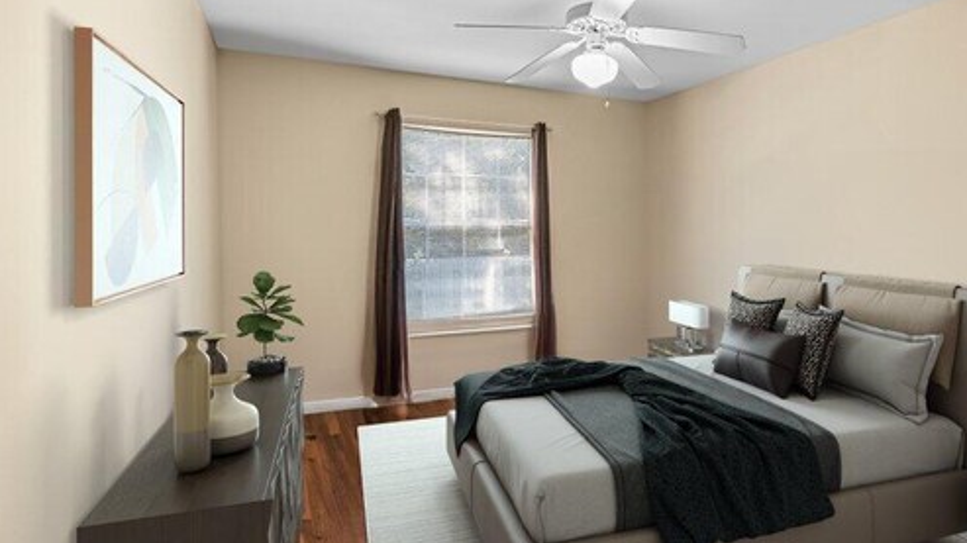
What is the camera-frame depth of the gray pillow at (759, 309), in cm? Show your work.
Edges: (728, 308), (779, 315)
Real size across the view ≈ 31.4 cm
Apparent size = √((779 - 728)² + (315 - 308)²) = 51 px
Focal length ≈ 580 px
Distance from the camera = focal length × real size / apparent size = 580 × 31.4 / 51 = 357.1 cm
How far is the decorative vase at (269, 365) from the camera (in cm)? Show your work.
Edges: (245, 368), (287, 364)
Real size across the view ≈ 20.8 cm
Apparent size = √((287 - 245)² + (368 - 364)²) = 42 px
Distance from the camera = focal length × real size / apparent size = 580 × 20.8 / 42 = 287.2 cm
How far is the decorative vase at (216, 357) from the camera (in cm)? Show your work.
Edges: (213, 334), (220, 375)
Real size across the view ≈ 15.6 cm
Apparent size = √((220 - 213)² + (375 - 334)²) = 42 px
Distance from the camera = focal length × real size / apparent size = 580 × 15.6 / 42 = 215.4 cm
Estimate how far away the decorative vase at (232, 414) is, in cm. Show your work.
Edges: (235, 372), (234, 454)
Real size across the view ≈ 26.9 cm
Apparent size = √((235 - 234)² + (454 - 372)²) = 82 px
Distance from the camera = focal length × real size / apparent size = 580 × 26.9 / 82 = 190.3 cm
